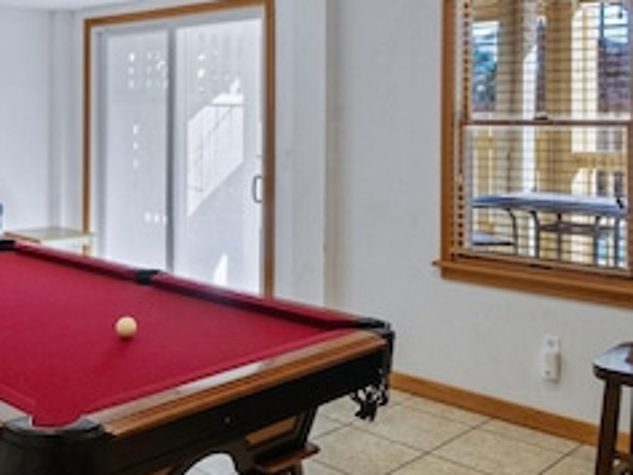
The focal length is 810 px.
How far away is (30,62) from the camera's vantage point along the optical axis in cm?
607

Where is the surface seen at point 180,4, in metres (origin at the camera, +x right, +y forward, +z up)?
(-0.93, 5.28, 1.59)

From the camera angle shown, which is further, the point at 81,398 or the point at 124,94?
the point at 124,94

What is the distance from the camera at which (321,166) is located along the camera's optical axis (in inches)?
176

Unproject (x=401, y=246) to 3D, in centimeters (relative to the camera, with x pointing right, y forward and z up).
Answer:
(42, 437, -3)

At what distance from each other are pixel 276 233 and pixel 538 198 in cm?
160

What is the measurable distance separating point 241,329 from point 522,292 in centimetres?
191

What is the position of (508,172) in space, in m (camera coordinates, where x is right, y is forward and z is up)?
(0.89, 4.00, 0.33)

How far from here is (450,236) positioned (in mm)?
4178

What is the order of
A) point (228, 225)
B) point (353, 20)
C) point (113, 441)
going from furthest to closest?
point (228, 225) → point (353, 20) → point (113, 441)

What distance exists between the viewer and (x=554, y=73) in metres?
3.80

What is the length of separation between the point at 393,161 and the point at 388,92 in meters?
0.37

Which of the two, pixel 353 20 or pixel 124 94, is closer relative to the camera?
pixel 353 20

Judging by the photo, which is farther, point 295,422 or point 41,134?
point 41,134

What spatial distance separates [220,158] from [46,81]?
1931mm

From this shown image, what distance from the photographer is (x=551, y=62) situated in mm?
3811

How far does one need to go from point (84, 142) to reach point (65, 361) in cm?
428

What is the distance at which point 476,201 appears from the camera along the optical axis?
4115 mm

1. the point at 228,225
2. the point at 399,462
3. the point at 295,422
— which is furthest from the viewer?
the point at 228,225

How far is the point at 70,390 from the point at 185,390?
0.28m

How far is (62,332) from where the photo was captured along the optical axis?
2.38 m

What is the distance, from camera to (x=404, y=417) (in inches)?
163

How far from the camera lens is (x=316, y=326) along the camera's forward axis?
2513 mm
